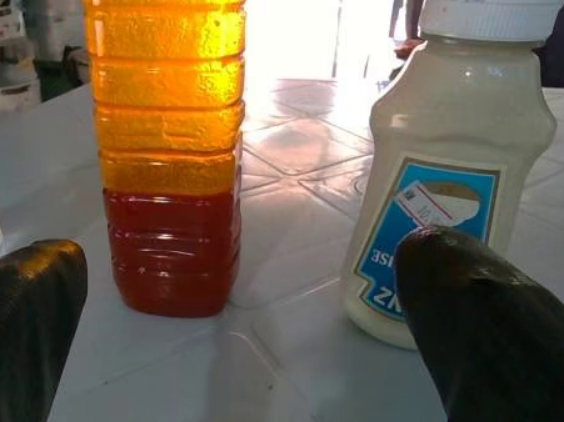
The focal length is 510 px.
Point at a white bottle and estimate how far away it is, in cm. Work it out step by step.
Position in the image: (452, 161)
Opposite edges: (370, 114), (527, 179)
Size in the image = √((527 − 370)² + (179 − 114)²) = 170 px
Real size ≈ 5.7 cm
Distance = focal length × real size ÷ size in the image = 510 × 5.7 ÷ 170 = 17.1 cm
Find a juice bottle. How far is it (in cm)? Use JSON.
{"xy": [169, 124], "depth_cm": 18.6}
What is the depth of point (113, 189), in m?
0.200
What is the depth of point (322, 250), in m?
0.283
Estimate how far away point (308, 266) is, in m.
0.269
